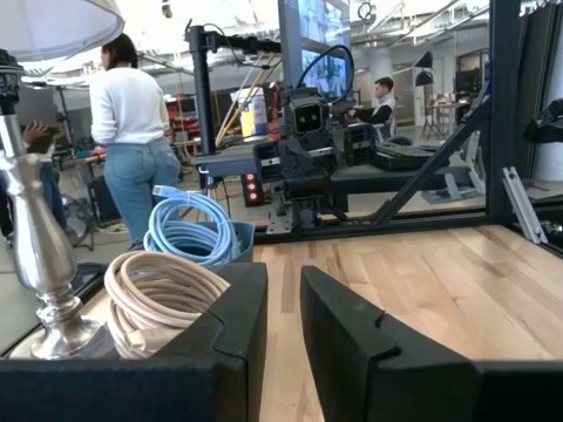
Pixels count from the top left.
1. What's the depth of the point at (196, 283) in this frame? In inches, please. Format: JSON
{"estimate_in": 16.8}
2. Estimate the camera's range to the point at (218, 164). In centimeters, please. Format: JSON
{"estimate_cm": 88.4}
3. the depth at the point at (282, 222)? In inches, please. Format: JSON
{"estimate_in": 29.3}
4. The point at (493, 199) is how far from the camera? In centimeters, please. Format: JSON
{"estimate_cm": 58.0}
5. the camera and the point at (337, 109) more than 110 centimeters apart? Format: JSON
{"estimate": false}
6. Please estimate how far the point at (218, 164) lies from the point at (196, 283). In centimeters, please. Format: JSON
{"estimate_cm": 49.9}
